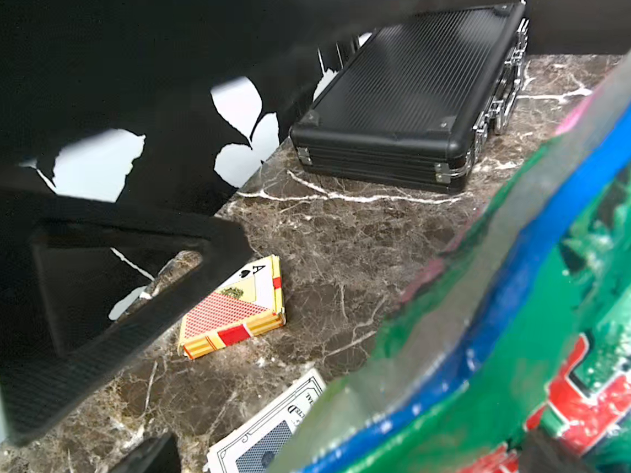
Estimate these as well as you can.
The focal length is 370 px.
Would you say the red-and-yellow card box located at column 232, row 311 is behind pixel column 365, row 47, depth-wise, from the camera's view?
no

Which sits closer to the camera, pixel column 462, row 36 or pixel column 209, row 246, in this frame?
pixel column 209, row 246

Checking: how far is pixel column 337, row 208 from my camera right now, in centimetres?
about 41.5 centimeters

